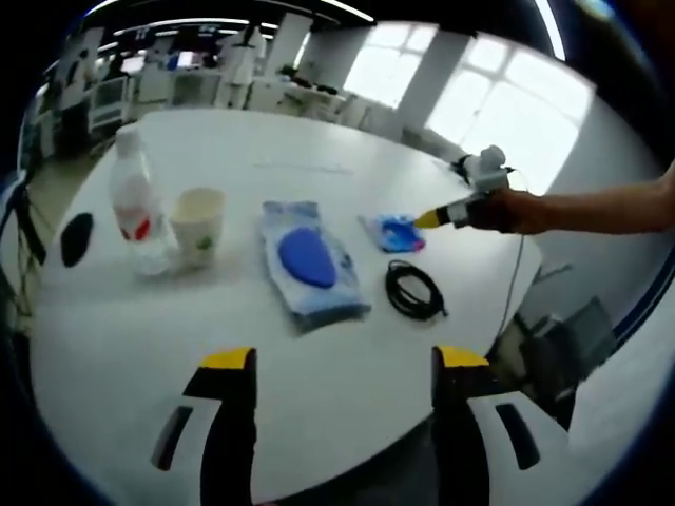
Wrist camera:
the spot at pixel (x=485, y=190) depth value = 30.2 cm
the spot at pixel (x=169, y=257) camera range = 23.0 cm
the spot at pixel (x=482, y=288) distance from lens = 46.6 cm
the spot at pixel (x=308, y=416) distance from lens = 17.6 cm
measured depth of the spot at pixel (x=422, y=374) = 25.4 cm
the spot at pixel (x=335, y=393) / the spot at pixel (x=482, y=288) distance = 43.8 cm
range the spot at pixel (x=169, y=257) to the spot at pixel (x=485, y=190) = 48.0 cm
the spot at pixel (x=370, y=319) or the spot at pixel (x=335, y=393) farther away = the spot at pixel (x=370, y=319)
